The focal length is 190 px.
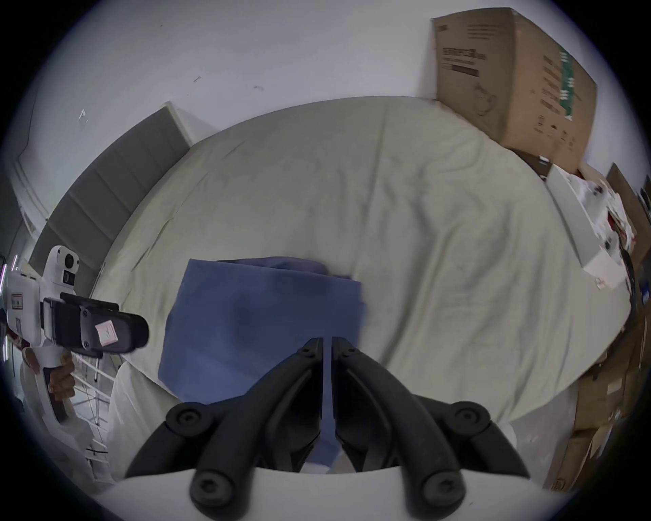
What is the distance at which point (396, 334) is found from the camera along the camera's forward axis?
169mm

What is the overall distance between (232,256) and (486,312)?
0.338 metres

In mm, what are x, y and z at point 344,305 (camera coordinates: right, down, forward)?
(17, 39, 163)

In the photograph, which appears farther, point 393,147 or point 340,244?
point 393,147

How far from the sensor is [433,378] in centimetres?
13.9

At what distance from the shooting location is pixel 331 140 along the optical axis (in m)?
0.424

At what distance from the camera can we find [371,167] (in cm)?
32.4

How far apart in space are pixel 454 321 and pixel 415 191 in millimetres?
202

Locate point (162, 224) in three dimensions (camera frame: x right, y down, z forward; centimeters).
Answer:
(-43.2, -9.7, 38.8)

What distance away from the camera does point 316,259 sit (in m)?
0.235

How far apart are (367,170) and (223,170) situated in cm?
39.7

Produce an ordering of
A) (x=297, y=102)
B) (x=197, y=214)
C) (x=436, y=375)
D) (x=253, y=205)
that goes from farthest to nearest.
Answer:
(x=297, y=102)
(x=197, y=214)
(x=253, y=205)
(x=436, y=375)

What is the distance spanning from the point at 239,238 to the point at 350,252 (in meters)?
0.176

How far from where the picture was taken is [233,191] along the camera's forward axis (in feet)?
1.219

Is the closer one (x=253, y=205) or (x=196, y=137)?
(x=253, y=205)

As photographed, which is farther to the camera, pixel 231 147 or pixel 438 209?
pixel 231 147

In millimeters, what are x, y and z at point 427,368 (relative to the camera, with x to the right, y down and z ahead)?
(95, 101, 145)

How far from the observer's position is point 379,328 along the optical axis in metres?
0.177

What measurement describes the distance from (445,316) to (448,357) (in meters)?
0.043

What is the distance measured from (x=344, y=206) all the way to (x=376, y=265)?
4.31 inches

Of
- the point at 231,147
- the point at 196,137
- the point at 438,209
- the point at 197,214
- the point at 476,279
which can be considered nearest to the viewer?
the point at 476,279

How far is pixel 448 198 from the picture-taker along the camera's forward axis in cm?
25.3

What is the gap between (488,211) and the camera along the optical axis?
22.7 centimetres
